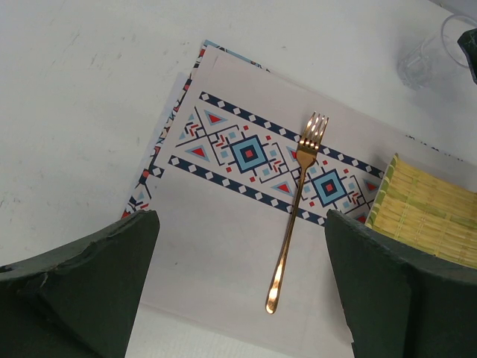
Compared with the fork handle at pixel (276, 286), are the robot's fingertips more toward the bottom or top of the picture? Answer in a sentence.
The robot's fingertips are closer to the top edge than the fork handle at pixel (276, 286).
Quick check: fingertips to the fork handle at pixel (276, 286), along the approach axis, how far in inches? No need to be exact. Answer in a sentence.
The approach-axis offset between the TCP and the fork handle at pixel (276, 286) is 1 in.
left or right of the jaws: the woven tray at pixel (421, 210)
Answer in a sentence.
To reach the woven tray at pixel (421, 210), the hand has to go right.
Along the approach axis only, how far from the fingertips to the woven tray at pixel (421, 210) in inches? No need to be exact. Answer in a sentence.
Looking down the gripper's axis, the fingertips are behind the woven tray at pixel (421, 210) by 4 in.
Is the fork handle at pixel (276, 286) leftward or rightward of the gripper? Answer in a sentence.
With respect to the fingers, the fork handle at pixel (276, 286) is located on the right.
